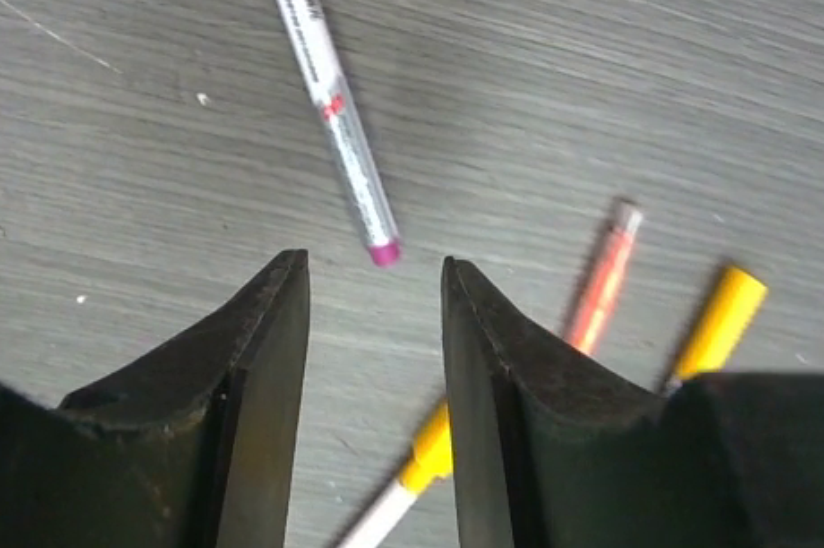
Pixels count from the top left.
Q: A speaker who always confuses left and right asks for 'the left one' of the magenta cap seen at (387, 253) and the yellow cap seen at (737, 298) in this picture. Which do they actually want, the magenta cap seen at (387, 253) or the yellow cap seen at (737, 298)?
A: the yellow cap
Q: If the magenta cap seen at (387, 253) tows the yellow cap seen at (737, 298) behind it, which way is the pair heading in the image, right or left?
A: left
